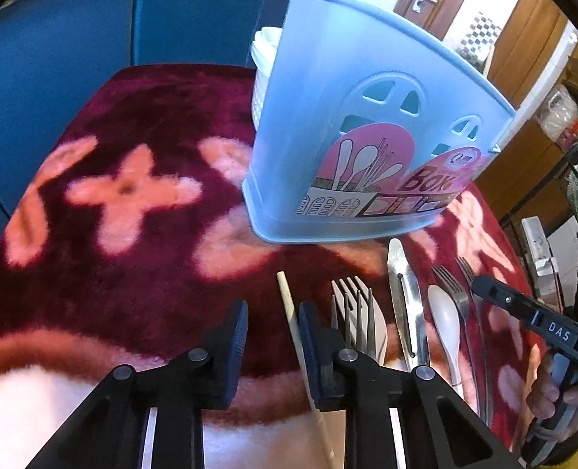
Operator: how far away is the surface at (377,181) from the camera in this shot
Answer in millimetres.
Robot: Approximately 128 millimeters
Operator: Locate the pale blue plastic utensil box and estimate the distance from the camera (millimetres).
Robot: (367,132), 99 millimeters
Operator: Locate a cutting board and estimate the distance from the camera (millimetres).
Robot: Cutting board not visible
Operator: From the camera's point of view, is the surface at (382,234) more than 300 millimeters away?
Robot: Nope
